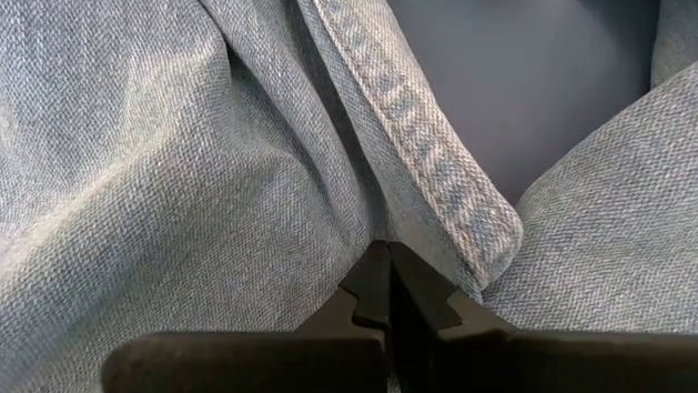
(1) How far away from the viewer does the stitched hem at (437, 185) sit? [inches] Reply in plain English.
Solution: The depth is 3.7 inches.
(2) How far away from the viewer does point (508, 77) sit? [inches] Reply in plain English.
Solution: The depth is 5.5 inches.
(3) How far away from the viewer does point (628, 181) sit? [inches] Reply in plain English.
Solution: The depth is 4.0 inches.
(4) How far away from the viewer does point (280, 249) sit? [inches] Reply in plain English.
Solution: The depth is 4.3 inches.
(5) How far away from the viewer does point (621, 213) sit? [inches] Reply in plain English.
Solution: The depth is 4.0 inches.
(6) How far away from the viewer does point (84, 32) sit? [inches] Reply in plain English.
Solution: The depth is 4.2 inches.
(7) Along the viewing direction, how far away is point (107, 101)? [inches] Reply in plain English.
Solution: Depth: 4.2 inches.
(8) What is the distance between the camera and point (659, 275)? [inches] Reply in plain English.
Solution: Its depth is about 4.0 inches.
